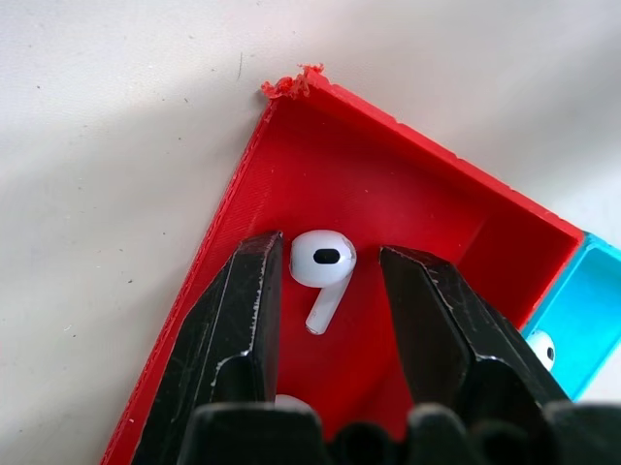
What's the depth of point 345,29 in this frame?
1) 6.3 in 2) 3.6 in 3) 2.1 in
Answer:
2
What's the depth of point 471,294 in this frame?
1) 6.1 in 2) 0.6 in 3) 2.8 in 4) 1.3 in
Answer:
3
What's the depth of the blue tray at 582,299 in this frame?
1) 4.9 in 2) 3.1 in 3) 2.0 in
Answer:
1
What's the depth of the red tray at 388,184 in this frame?
1) 4.0 in 2) 15.5 in 3) 30.4 in 4) 7.9 in
Answer:
1
What's the depth of point 307,246 in this frame?
1) 3.8 in 2) 0.9 in 3) 1.4 in 4) 2.3 in
Answer:
1
What's the depth of point 107,296 in this frame?
1) 8.0 in 2) 3.9 in
Answer:
2
what depth is point 194,40 at
1) 3.5 in 2) 7.6 in 3) 1.6 in
Answer:
1
